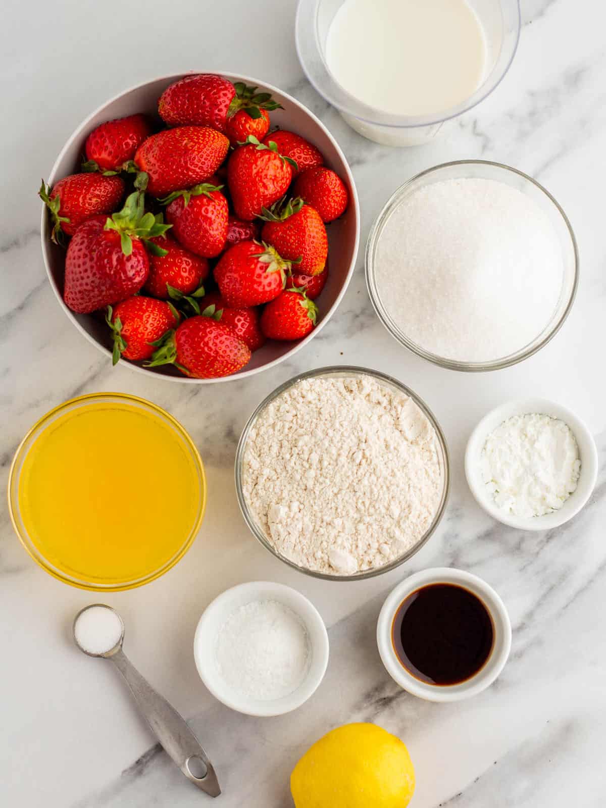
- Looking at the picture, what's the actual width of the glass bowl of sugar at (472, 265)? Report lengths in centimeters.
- about 11 cm
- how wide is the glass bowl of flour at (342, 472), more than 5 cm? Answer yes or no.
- yes
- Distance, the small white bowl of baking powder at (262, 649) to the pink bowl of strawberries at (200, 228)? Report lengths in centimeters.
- about 22 cm
